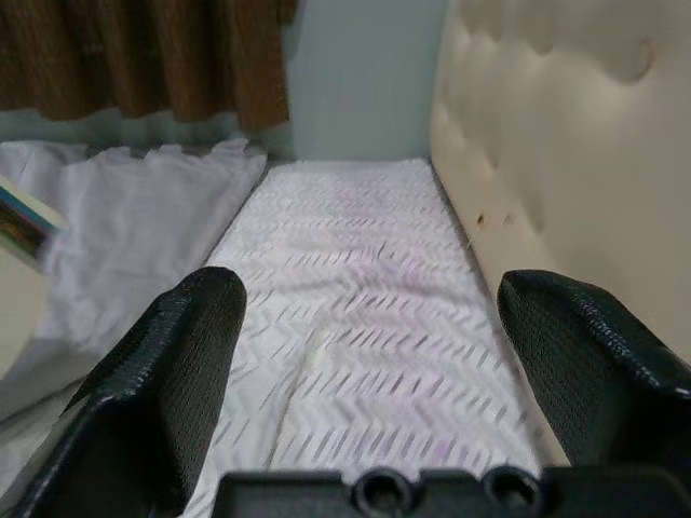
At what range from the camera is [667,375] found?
0.060 meters

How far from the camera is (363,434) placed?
410 mm

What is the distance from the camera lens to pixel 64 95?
0.902 meters

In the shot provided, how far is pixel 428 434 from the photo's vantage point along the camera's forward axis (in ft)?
1.345

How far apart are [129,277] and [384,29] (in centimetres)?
71.0

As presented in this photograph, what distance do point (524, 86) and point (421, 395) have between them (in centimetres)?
34.4

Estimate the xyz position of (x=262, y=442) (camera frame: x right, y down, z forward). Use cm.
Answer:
(-7.7, 17.3, 40.4)

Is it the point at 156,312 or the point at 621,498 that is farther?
the point at 156,312

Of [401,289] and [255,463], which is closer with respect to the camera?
[255,463]

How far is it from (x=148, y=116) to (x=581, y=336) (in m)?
1.123

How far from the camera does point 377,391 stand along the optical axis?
0.452 m

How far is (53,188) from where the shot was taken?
869 millimetres

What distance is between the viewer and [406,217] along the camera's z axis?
79.8 centimetres

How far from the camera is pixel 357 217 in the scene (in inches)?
31.62

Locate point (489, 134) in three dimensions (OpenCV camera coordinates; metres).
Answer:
(0.190, -0.161, 0.582)

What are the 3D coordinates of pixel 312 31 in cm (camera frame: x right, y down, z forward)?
(-7.3, -48.1, 94.0)

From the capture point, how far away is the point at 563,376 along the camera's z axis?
0.078 meters

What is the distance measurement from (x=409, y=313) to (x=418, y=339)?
0.049 m

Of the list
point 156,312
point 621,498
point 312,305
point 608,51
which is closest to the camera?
point 621,498

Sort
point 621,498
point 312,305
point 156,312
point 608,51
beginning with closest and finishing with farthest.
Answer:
point 621,498 → point 156,312 → point 608,51 → point 312,305

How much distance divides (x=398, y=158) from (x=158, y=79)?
22.44 inches

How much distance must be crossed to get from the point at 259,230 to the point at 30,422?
0.429m

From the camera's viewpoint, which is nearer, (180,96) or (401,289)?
(401,289)
